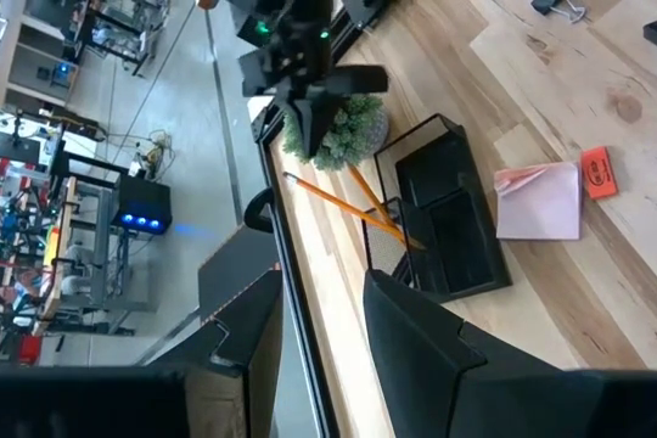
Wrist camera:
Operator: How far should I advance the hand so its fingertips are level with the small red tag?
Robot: Around 26.4 centimetres
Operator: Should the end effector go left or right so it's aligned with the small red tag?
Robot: Right
